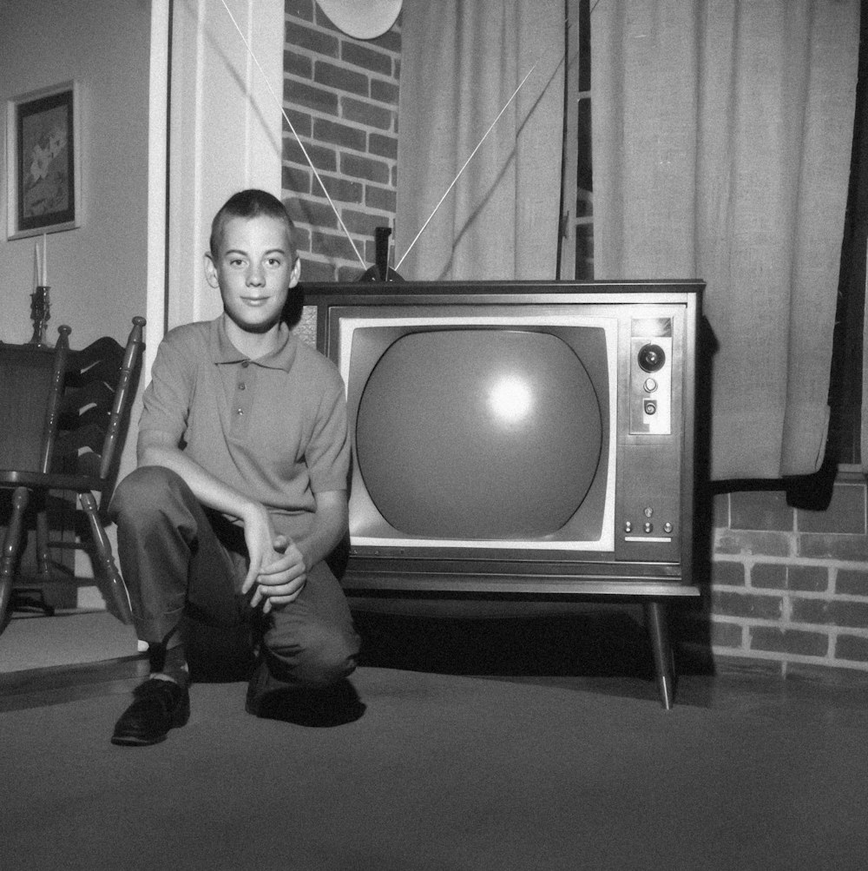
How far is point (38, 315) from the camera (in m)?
3.203
